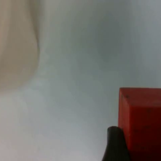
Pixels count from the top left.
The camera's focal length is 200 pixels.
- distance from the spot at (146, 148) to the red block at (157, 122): 1.3 cm
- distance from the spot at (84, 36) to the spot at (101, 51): 2.9 cm
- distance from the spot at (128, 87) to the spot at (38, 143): 13.5 cm
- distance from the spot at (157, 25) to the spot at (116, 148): 21.2 cm
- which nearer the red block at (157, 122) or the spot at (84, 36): the red block at (157, 122)
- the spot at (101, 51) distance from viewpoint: 26.2 cm
